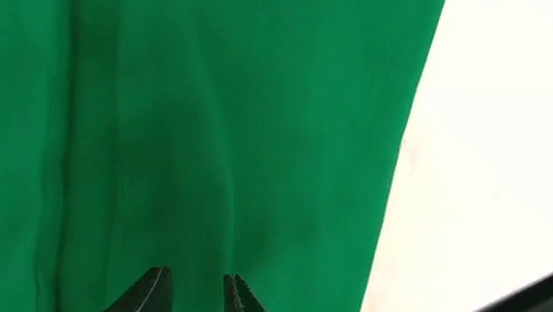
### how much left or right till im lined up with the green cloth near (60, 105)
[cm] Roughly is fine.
Taken left-right from the claw, the green cloth is located 4 cm left.

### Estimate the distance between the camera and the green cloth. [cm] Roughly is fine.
From where the picture was taken, the green cloth is about 15 cm away.

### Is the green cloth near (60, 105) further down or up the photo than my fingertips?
The green cloth near (60, 105) is further up in the photo.

